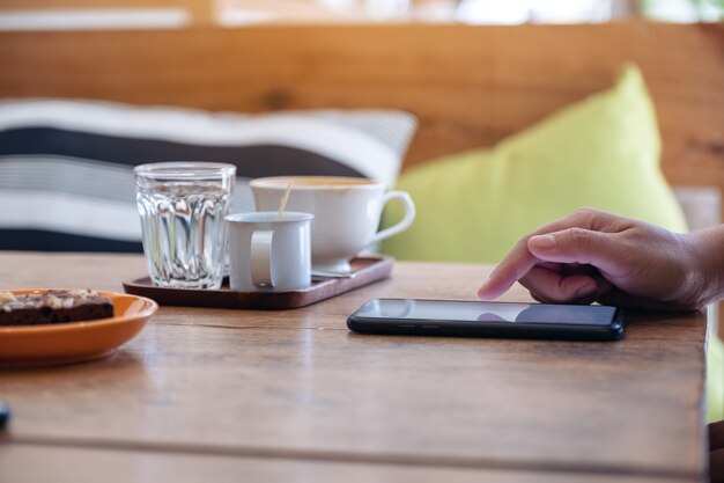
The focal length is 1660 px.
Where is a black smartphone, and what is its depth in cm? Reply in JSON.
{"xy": [488, 320], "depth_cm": 98.0}
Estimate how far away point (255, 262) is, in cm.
108.3
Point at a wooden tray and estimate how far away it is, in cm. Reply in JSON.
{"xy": [266, 298], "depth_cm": 107.3}
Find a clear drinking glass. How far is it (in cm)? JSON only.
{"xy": [184, 221], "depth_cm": 112.3}
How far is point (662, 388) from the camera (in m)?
0.85
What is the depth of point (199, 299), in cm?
108.8
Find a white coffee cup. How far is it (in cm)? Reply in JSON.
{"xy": [335, 213], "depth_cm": 115.6}
